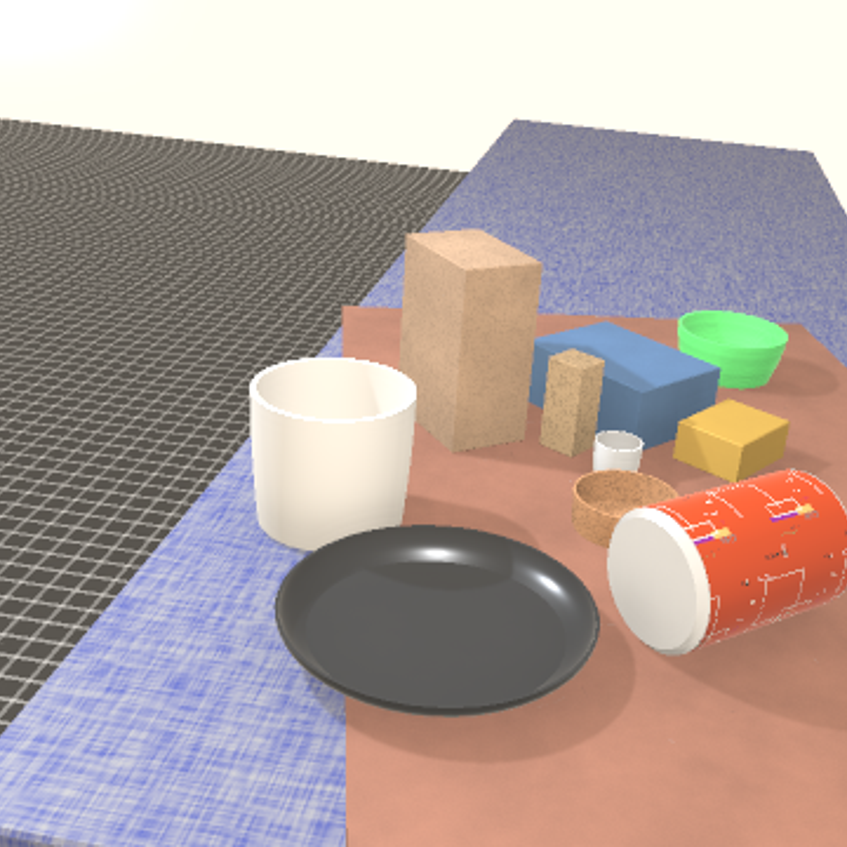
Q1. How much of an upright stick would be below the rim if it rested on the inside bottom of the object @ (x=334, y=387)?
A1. 73 millimeters

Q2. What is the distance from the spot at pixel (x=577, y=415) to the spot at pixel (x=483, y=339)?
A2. 81 millimeters

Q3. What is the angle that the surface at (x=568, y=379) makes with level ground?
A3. 90°

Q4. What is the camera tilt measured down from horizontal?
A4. 24°

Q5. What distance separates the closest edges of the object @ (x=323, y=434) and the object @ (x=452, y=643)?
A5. 10 millimeters

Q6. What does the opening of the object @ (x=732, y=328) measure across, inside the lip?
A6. 82 millimeters

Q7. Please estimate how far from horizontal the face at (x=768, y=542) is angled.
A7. 46°

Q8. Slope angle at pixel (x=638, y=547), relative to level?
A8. 90°

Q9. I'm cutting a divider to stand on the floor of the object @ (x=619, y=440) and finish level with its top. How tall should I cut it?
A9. 20 millimeters

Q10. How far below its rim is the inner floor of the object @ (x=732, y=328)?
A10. 32 millimeters

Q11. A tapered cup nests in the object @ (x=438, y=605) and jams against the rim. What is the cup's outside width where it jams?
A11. 155 millimeters

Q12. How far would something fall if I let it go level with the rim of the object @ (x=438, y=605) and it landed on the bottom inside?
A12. 14 millimeters

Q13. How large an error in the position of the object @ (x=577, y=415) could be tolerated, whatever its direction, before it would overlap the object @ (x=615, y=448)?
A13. 17 millimeters

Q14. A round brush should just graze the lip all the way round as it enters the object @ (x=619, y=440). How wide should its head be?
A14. 29 millimeters

